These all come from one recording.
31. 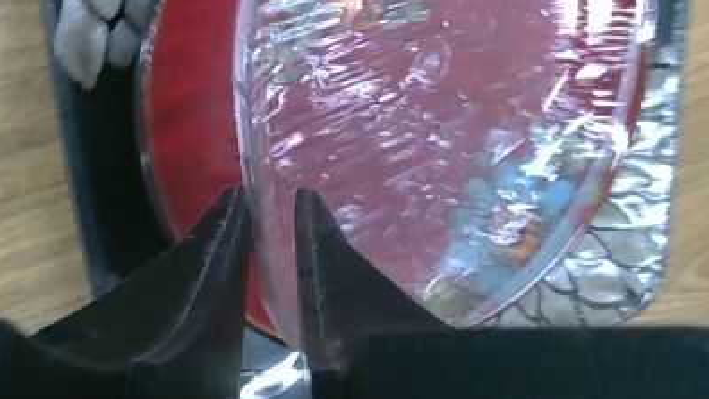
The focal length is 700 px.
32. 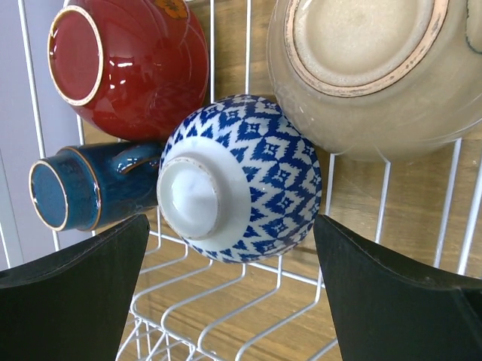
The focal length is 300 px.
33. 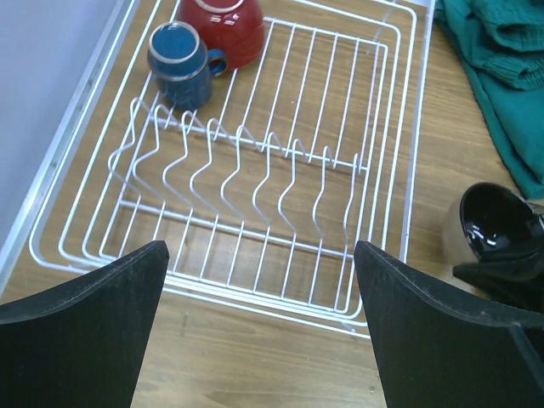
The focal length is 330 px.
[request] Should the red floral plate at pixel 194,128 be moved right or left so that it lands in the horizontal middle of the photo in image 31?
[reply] right
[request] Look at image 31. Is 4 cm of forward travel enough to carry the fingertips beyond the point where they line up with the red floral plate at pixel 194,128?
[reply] yes
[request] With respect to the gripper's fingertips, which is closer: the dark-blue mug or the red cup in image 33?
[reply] the dark-blue mug
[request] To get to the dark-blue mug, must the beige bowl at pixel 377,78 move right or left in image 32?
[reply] left
